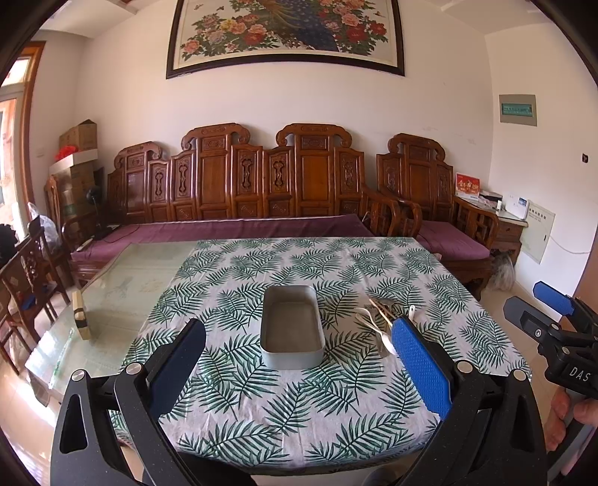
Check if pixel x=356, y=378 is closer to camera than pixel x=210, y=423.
No.
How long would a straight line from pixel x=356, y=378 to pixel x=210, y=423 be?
0.9 feet.
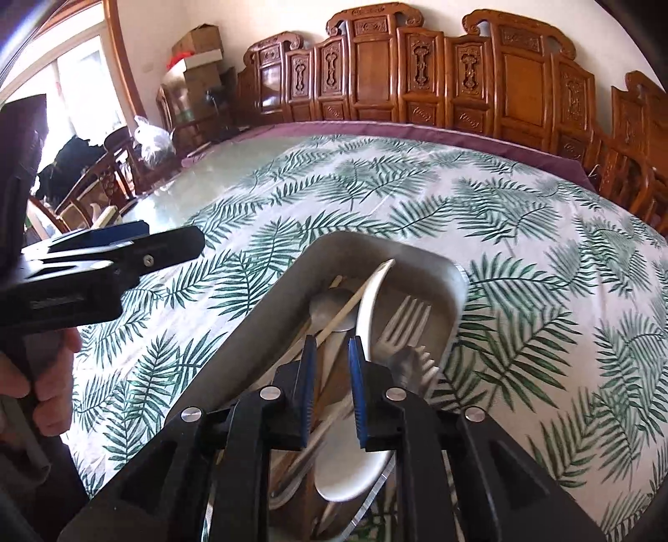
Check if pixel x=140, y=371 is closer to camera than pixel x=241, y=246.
Yes.
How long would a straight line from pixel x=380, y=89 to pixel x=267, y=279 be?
3.9 feet.
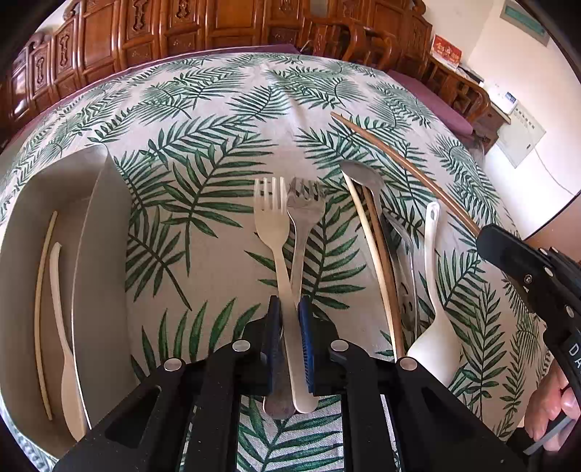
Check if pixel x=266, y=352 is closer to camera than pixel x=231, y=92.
Yes.
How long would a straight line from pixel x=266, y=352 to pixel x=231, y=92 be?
1.0 feet.
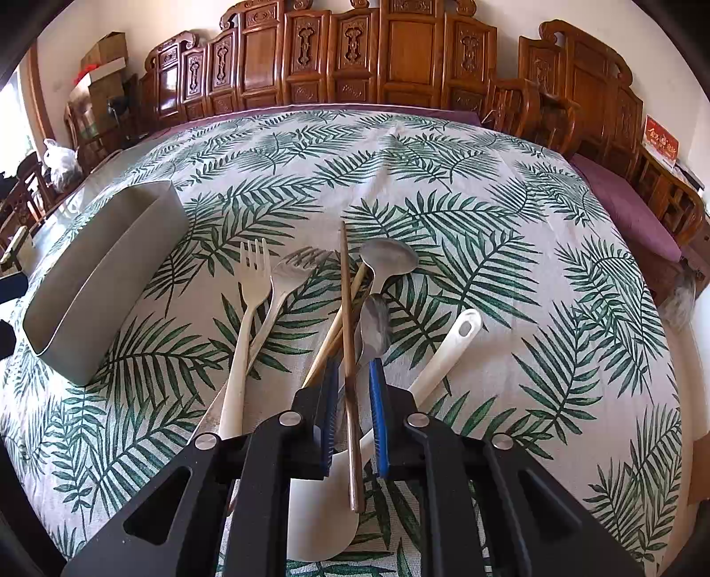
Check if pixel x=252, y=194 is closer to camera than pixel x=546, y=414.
No.
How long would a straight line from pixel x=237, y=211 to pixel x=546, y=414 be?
1.0 feet.
